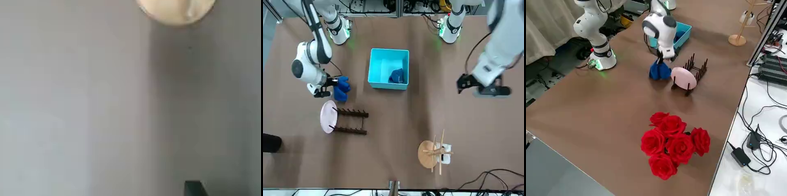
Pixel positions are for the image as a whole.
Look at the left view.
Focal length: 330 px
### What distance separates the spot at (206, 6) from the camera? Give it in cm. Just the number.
57

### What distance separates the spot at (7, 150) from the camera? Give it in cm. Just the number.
58

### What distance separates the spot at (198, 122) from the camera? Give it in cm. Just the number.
61

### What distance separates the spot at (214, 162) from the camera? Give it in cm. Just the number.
62

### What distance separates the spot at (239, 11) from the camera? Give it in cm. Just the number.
59

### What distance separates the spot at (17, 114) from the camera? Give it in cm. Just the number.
58

